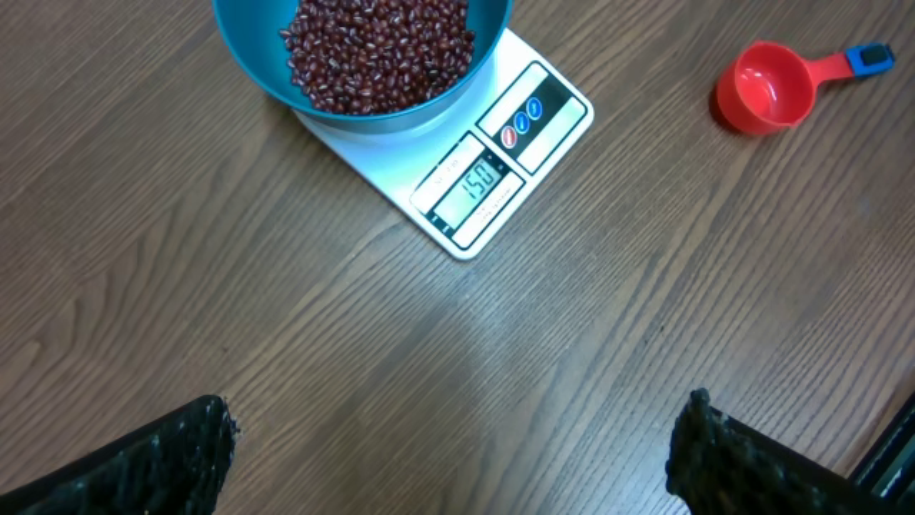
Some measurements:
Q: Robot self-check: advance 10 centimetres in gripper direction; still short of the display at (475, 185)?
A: Yes.
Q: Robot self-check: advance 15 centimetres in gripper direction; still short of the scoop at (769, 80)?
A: Yes.
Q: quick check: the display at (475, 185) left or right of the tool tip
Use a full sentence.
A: Measured against the claw, the display at (475, 185) lies right.
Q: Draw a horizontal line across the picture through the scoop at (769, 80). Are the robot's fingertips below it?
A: Yes.
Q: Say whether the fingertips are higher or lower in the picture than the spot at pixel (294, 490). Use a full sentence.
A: In the picture, the fingertips appear higher than the spot at pixel (294, 490).
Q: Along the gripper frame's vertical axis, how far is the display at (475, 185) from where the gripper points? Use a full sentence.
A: In the gripper's frame, the vertical correction needed to align with the display at (475, 185) is 1.0 inches down.
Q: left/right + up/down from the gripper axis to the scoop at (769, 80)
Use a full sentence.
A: To center the scoop at (769, 80) on the tool axis, the gripper moves 9.3 inches to the right and 1.6 inches up.
